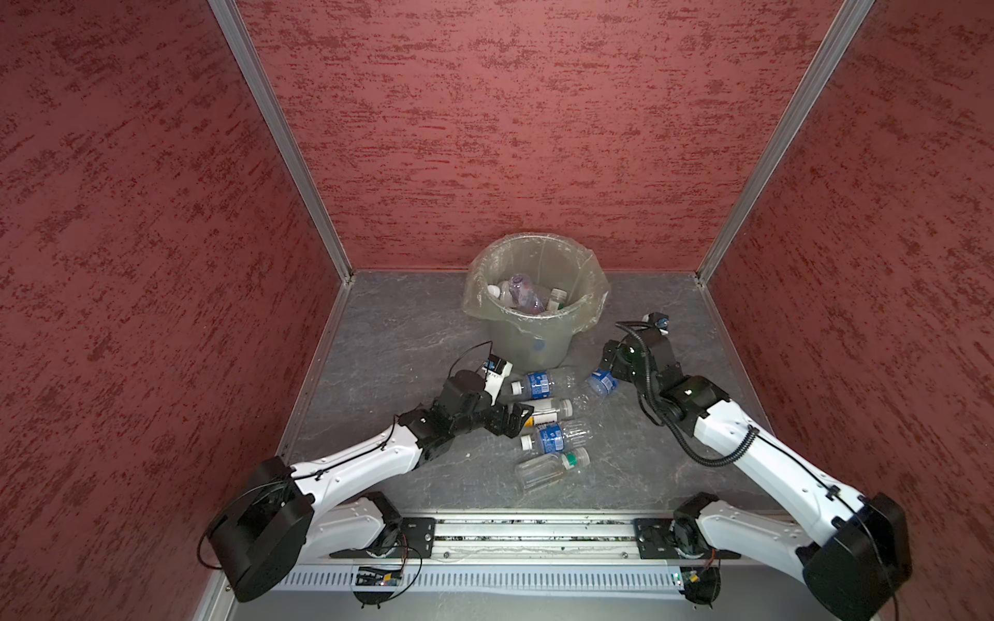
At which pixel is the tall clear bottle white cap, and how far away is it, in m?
(523, 294), 0.913 m
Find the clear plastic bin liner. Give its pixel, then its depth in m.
(535, 279), 1.016 m
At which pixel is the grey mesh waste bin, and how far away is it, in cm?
(539, 290), 100.0 cm
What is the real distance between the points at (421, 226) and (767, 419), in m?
1.086
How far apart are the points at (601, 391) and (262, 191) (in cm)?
92.5
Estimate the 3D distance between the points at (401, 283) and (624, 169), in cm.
74.7
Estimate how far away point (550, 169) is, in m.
0.973
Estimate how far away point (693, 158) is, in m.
0.957
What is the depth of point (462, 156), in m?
0.953
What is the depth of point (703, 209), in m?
1.086
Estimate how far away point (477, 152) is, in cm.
94.0
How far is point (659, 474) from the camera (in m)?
0.844
